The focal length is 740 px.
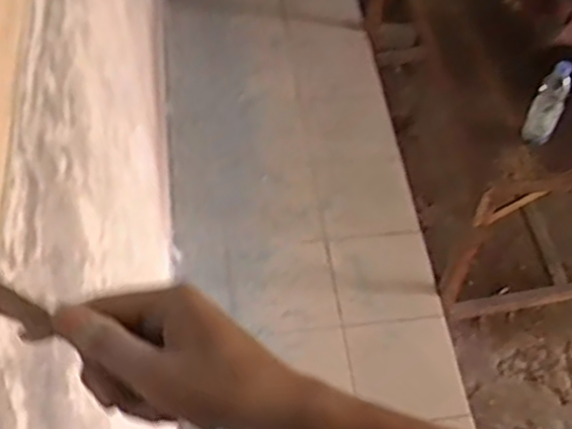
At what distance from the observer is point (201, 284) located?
214.6 centimetres

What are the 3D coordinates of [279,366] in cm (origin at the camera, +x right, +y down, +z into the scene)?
(-0.3, 7.8, 38.3)

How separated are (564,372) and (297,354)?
938mm

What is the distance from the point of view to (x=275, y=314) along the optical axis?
205.0 centimetres

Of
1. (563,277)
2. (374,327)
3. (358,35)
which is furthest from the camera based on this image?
(358,35)

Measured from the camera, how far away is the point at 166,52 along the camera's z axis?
2537 mm

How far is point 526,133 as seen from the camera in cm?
184.2

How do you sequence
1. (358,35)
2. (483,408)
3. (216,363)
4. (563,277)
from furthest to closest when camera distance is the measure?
(358,35), (563,277), (483,408), (216,363)

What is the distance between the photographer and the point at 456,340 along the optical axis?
233.1 cm

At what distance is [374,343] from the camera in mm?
2018

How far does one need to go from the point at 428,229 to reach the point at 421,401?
0.609 m

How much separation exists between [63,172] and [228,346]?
0.595 metres

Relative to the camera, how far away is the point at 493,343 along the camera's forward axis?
2341 mm

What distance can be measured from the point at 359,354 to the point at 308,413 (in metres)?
1.690

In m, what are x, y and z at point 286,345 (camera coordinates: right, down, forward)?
(0.003, 0.343, 1.949)

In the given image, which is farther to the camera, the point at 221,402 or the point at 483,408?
the point at 483,408

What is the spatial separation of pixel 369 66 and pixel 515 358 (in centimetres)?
121.5

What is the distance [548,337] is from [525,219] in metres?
0.394

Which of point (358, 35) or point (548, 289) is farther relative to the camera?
point (358, 35)

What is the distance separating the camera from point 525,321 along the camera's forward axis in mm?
2366

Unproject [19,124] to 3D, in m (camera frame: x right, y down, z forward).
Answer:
(-0.255, -0.086, 0.724)

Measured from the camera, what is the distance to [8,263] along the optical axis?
2.113 feet

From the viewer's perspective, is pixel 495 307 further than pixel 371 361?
Yes
